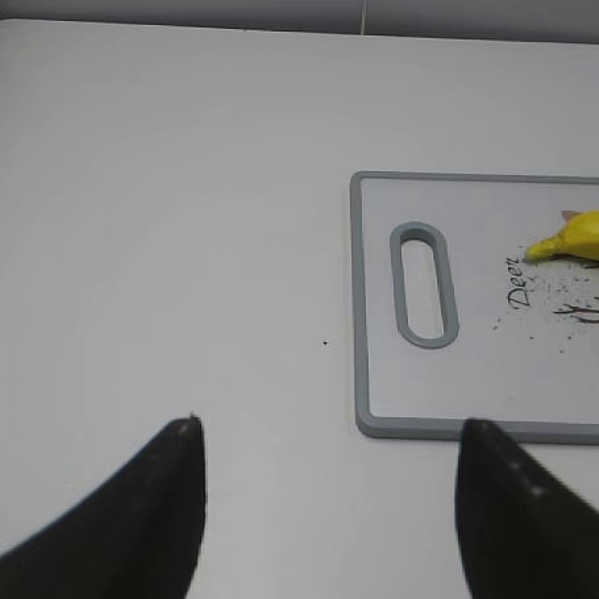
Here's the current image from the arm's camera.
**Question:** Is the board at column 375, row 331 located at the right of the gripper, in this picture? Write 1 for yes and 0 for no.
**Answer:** 1

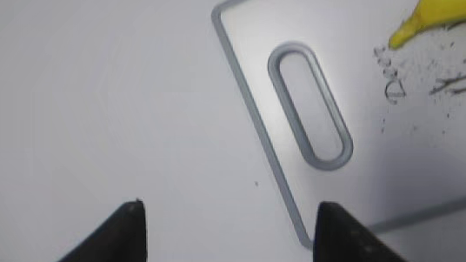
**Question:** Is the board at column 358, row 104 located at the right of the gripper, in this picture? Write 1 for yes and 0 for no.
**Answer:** 1

